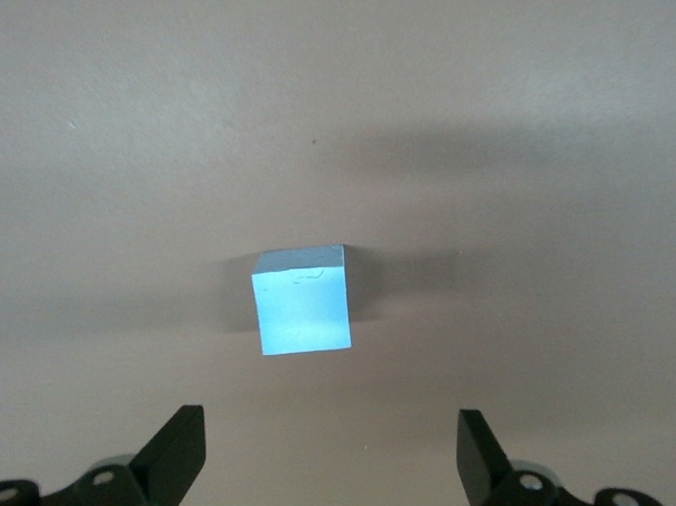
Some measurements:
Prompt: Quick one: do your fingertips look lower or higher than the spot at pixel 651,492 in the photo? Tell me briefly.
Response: In the photo, the fingertips appear higher than the spot at pixel 651,492.

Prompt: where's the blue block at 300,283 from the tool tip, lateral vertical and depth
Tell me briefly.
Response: I'd say 2.8 centimeters to the left, 4.4 centimeters up and 12.0 centimeters forward.

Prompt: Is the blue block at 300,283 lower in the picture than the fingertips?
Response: No.

